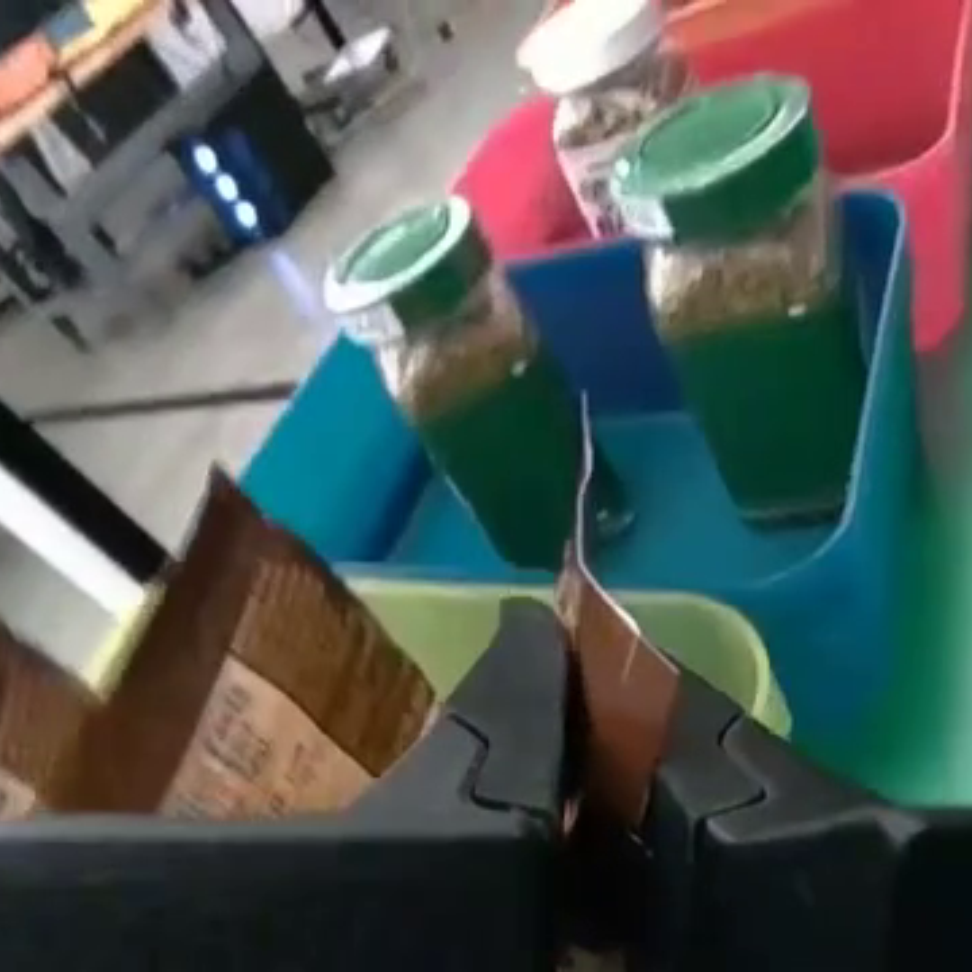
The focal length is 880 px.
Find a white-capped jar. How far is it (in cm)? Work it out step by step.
Location: (595, 55)
Opposite edges: (555, 135), (691, 75)
Size in pixels = √((691 - 555)² + (135 - 75)²) = 149 px
Real size ≈ 4.7 cm
Distance = focal length × real size / size in pixels = 880 × 4.7 / 149 = 27.8 cm
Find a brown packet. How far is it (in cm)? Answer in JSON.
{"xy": [625, 670], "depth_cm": 8.2}
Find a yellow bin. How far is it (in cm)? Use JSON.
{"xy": [441, 616], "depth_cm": 19.9}
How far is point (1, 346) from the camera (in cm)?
446.8
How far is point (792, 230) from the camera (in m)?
0.180
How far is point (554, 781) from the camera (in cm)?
6.4
